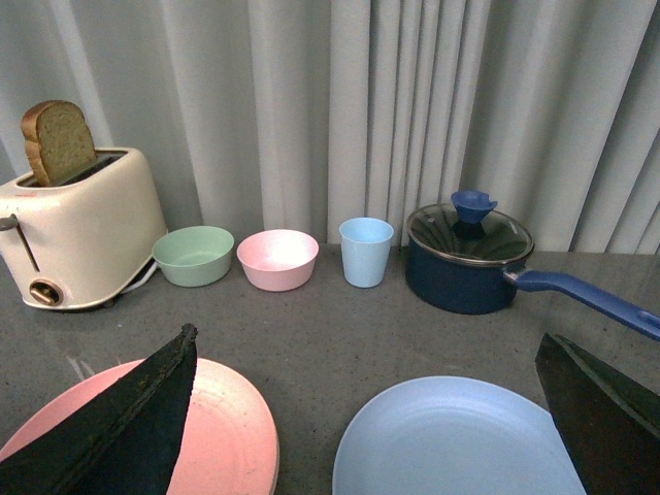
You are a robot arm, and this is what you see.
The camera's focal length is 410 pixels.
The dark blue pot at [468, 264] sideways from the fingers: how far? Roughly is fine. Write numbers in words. right: sixteen centimetres
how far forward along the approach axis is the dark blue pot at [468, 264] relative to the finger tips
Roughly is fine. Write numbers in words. thirty-four centimetres
